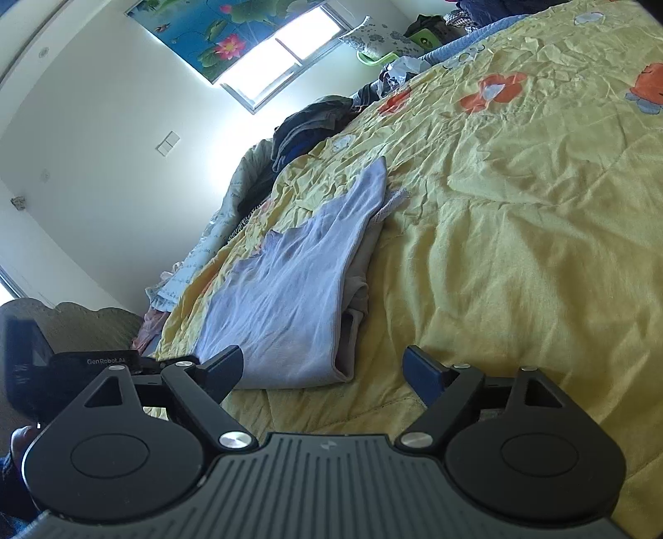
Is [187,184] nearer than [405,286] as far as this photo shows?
No

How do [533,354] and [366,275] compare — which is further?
[366,275]

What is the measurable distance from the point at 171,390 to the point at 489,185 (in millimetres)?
210

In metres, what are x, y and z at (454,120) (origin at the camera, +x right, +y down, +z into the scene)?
(0.142, -0.176, 0.291)

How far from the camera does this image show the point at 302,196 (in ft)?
1.828

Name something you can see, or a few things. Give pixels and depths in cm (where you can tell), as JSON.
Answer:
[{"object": "window", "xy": [281, 62]}, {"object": "yellow bedspread", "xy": [517, 248], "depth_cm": 13.5}, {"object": "yellow quilt", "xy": [517, 216], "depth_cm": 14.7}]

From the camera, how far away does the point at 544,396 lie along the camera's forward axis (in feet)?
0.219

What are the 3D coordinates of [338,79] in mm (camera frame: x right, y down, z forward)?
(82, -1533, 2031)

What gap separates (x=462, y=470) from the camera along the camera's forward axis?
45mm

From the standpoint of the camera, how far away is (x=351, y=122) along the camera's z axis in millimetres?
754

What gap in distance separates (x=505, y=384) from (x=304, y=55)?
258.4 centimetres

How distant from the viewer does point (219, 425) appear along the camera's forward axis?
0.060 meters

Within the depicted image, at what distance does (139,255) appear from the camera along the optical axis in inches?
79.88

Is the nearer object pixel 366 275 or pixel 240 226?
pixel 366 275

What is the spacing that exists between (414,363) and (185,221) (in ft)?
7.442

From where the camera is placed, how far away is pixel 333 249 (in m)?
0.287

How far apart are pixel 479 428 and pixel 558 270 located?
93 mm

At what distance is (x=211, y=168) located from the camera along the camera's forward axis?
6.604 ft
